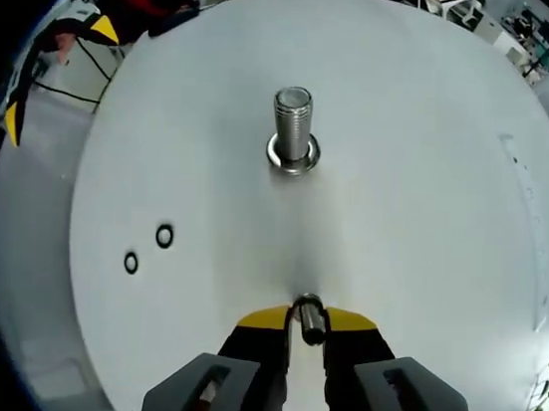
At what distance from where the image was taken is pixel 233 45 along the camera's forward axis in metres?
0.215

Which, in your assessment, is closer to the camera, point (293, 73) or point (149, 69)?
point (293, 73)

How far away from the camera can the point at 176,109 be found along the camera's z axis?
7.38 inches

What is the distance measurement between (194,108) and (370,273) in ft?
0.691

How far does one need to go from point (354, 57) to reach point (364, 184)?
0.170 m

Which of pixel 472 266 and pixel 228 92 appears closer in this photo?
pixel 472 266

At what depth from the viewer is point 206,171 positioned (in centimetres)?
16.2

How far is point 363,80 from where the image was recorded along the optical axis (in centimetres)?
17.9

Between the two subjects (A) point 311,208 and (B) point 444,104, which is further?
(B) point 444,104

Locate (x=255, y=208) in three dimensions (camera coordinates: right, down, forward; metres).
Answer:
(-0.013, 0.002, 0.149)

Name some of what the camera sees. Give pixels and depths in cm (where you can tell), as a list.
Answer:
- small bolt (310,317)
- large bolt (293,127): 10.6 cm

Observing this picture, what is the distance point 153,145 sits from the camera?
6.97 inches

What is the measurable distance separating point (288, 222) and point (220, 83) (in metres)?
0.164

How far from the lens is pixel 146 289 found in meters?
0.140

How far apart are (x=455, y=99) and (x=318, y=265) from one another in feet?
0.887

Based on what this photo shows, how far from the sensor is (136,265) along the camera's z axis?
0.480ft

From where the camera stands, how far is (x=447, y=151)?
0.489 ft

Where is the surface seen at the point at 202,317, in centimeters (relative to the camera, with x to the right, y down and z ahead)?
(-5.4, 7.9, 13.1)
